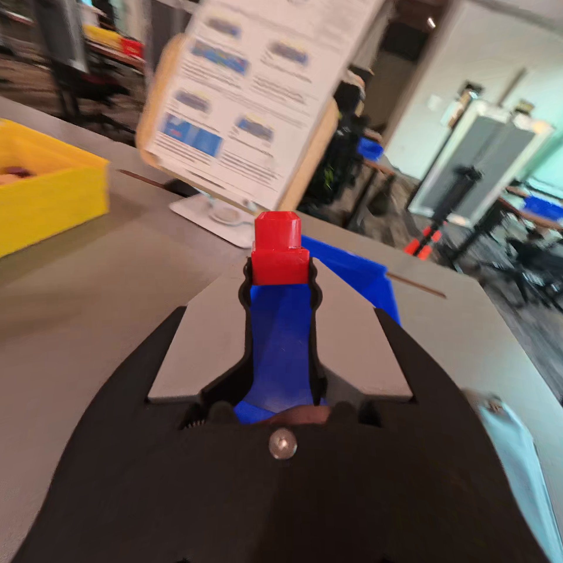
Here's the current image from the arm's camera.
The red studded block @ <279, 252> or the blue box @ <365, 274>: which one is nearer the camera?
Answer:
the red studded block
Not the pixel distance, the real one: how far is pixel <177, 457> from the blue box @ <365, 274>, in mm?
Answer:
approximately 425 mm
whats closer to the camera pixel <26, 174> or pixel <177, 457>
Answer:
pixel <177, 457>
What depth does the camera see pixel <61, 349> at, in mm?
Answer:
approximately 274 mm
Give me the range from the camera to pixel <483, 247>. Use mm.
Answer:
approximately 3460 mm
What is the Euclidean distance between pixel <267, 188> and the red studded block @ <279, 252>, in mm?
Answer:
approximately 332 mm
